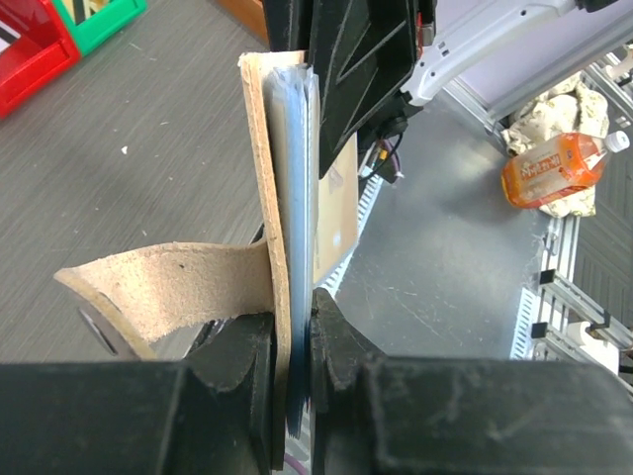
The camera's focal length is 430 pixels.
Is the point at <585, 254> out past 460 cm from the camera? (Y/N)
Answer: N
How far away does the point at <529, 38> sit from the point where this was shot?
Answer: 76.8 cm
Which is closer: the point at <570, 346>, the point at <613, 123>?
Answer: the point at <570, 346>
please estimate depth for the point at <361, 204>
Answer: 66.2 cm
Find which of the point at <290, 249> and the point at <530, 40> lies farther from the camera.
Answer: the point at <530, 40>
